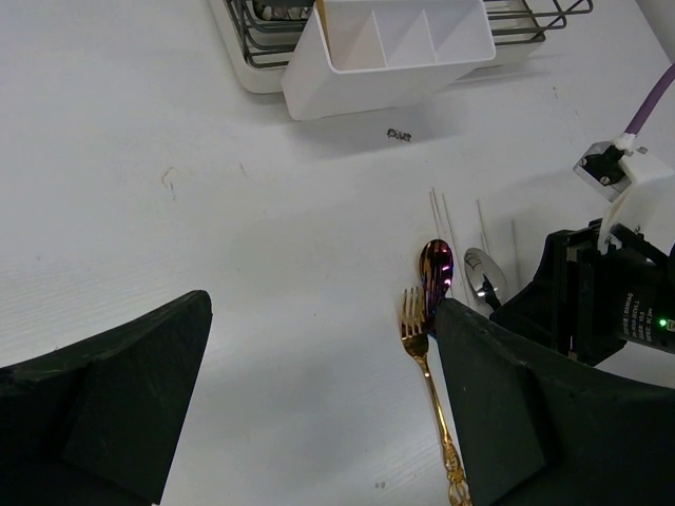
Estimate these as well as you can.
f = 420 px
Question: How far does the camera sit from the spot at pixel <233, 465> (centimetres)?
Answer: 30.9

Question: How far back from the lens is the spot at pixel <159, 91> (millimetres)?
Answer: 374

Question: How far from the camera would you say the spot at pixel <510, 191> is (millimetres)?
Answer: 476

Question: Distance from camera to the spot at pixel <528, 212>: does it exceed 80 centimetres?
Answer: No.

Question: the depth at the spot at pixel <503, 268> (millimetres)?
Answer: 441

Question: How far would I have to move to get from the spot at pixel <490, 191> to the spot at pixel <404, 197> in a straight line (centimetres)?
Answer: 11.2

